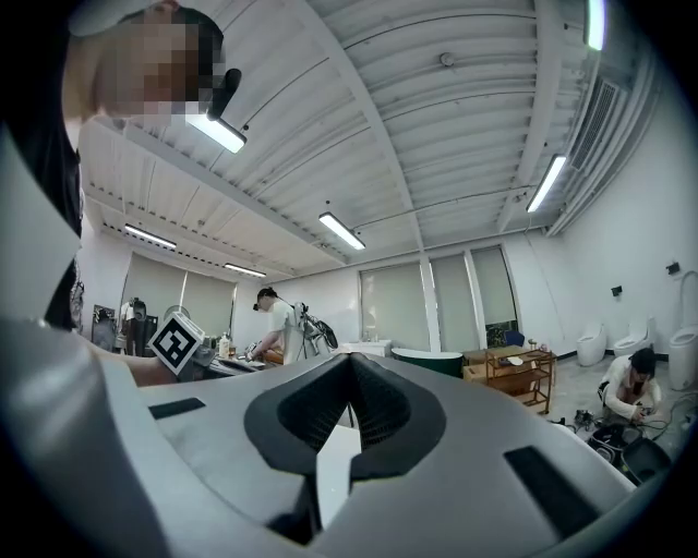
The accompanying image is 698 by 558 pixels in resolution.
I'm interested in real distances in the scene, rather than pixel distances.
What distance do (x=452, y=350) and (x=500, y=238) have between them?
271.2 centimetres

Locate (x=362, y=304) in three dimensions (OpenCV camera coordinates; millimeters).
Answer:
(365, 848, 4248)

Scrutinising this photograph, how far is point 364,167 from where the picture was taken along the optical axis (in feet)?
5.938

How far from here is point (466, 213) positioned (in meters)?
2.542

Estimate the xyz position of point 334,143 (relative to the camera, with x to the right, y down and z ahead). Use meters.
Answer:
(-0.153, -1.374, 1.487)

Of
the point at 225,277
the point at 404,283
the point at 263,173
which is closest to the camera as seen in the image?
the point at 263,173

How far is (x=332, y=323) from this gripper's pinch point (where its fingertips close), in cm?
454.1

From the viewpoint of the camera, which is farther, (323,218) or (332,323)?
(332,323)

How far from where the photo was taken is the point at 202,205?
2.119m

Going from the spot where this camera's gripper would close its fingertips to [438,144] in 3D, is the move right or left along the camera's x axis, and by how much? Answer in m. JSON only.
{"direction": "right", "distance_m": 1.016}

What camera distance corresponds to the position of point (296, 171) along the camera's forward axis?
1.819m

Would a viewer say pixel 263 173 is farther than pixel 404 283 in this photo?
No

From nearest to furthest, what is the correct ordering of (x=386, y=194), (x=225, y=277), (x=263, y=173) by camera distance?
1. (x=263, y=173)
2. (x=386, y=194)
3. (x=225, y=277)

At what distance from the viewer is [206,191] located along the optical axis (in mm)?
1869

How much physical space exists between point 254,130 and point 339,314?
414.9 cm

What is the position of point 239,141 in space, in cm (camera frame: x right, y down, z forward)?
(-95.5, -114.9, 105.1)

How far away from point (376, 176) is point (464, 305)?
313.6cm

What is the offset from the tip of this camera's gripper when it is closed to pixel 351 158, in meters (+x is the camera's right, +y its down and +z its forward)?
(0.043, -1.372, 1.581)

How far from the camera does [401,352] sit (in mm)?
2918

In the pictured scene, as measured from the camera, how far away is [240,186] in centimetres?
191.2

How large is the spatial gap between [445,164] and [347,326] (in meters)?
3.941

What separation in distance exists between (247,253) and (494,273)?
603.4 centimetres

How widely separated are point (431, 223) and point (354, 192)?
169.3 cm

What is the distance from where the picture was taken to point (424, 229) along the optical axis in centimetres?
315.2

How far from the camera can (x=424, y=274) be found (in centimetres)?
365.0

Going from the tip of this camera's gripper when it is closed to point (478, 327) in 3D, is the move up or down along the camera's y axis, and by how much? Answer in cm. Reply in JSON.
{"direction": "down", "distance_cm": 108.1}

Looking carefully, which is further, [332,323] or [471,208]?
[332,323]
